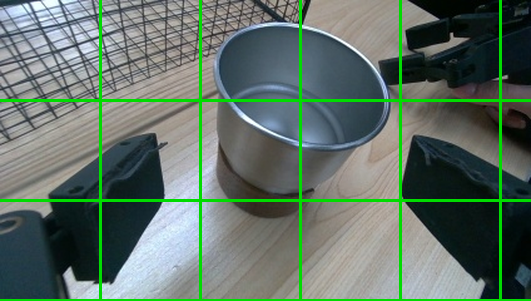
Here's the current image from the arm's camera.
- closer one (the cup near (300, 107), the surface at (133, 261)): surface at (133, 261)
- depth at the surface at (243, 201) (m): 0.16
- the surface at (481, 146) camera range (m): 0.24
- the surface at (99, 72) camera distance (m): 0.21
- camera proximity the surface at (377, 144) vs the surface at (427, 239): surface at (427, 239)
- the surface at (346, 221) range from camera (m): 0.18
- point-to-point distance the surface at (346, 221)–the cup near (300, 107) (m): 0.08
